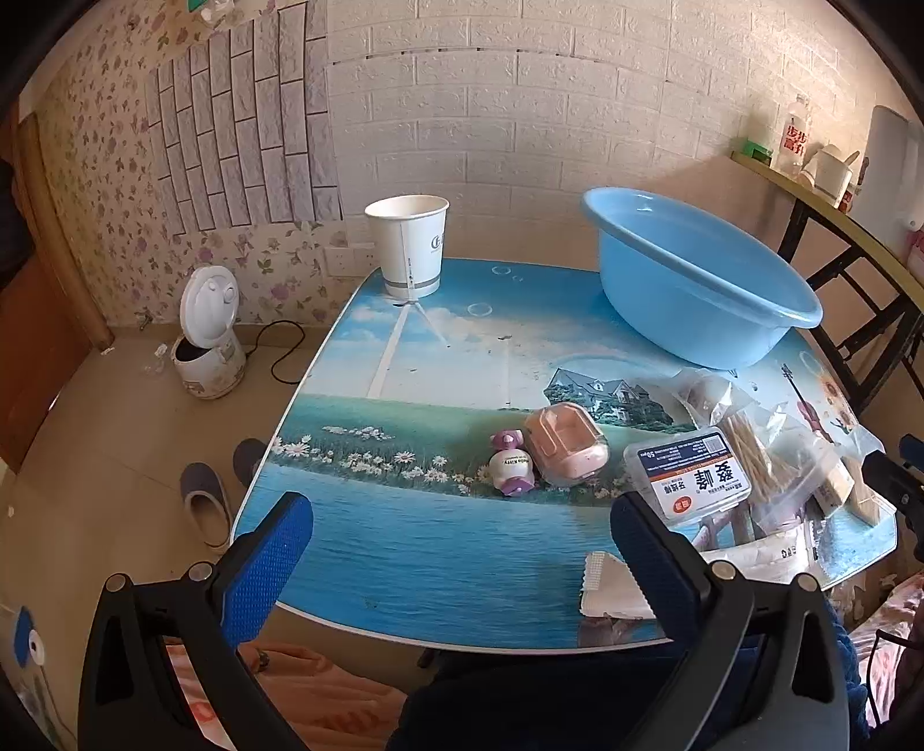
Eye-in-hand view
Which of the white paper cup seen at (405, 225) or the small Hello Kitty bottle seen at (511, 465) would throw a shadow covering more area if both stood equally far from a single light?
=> the white paper cup
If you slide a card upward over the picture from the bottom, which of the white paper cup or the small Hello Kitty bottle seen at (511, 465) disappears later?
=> the white paper cup
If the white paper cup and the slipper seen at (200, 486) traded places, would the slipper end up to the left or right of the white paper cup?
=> right
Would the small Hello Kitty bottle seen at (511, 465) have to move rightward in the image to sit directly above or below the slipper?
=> no
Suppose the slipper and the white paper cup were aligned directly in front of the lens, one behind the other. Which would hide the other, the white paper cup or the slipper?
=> the white paper cup
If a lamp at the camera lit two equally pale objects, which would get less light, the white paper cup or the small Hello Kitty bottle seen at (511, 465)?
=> the white paper cup
